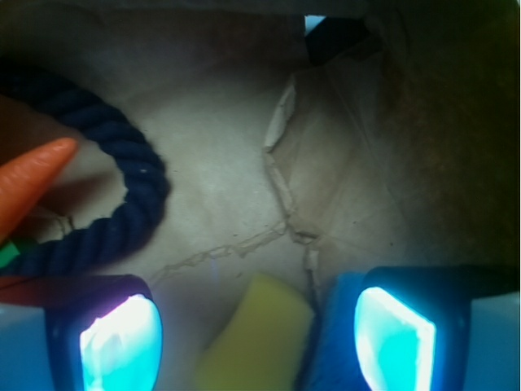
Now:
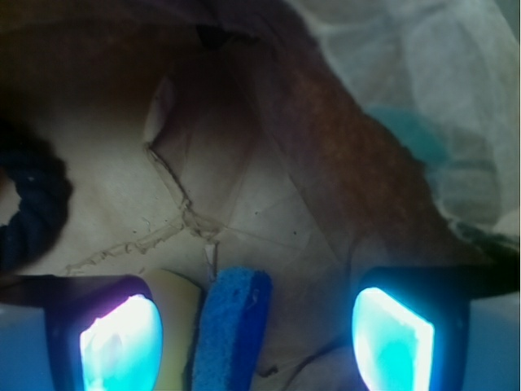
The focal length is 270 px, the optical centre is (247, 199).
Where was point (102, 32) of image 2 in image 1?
[221, 43]
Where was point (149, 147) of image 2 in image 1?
[268, 152]
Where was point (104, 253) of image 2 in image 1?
[204, 255]
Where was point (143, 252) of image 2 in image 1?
[242, 256]
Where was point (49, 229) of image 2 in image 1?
[151, 227]
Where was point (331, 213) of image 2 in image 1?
[429, 225]
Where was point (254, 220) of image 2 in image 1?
[352, 229]
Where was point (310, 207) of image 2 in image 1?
[407, 218]
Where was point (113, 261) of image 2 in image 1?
[212, 263]
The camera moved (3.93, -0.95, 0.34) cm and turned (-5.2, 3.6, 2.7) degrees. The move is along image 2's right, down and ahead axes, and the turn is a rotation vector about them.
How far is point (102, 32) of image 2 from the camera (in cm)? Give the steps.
In image 1: (221, 43)
Lens distortion: too large to triangulate
Depth by eye ≈ 10.9 cm
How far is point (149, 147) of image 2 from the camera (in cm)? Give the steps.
In image 1: (268, 152)
Lens distortion: small
Corrected for the turn = (268, 152) rotated by (5.2, -3.6, -2.7) degrees = (248, 126)
Shift in x = 248 − 149 = 99 px
Pixels from centre = 248 − 247 = 1 px
Depth = (focal length × move right − pixels from centre × move ahead) ÷ shift = (270 × 3.93 − 1 × 0.34) ÷ 99 = (1061.1 − 0.34) ÷ 99 = 1060.76 ÷ 99 = 10.7 cm
